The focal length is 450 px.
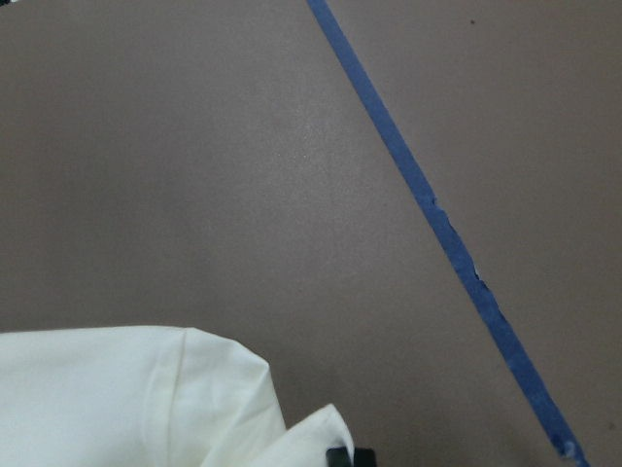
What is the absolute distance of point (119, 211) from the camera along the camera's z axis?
23.0 centimetres

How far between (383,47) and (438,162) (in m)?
0.080

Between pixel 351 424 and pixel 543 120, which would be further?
pixel 543 120

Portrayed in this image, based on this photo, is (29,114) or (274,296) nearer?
(274,296)

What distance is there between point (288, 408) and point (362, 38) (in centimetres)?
20.5

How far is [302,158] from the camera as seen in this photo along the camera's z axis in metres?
0.237

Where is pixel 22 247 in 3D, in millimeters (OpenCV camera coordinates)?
(-146, 8, 226)

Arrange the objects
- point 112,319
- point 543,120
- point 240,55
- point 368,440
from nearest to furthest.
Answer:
point 368,440
point 112,319
point 543,120
point 240,55

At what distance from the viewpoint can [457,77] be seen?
251 millimetres

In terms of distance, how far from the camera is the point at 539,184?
0.745 ft

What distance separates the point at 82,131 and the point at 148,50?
0.206 ft

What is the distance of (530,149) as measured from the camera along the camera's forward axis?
0.234m

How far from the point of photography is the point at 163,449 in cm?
19.1

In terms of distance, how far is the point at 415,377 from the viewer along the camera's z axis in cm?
19.8

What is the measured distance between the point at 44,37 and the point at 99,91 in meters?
0.058

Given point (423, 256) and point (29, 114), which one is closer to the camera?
point (423, 256)

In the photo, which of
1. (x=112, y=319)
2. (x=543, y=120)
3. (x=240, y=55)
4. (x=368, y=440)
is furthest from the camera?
(x=240, y=55)

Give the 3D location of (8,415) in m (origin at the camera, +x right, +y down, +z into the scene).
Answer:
(-0.135, 0.082, 0.198)

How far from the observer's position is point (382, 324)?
206 mm

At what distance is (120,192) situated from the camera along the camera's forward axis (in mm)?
234

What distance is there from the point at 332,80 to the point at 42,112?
0.541ft

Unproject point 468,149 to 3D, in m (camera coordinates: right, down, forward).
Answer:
(0.082, -0.043, 0.235)

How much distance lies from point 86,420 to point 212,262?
8.8 centimetres
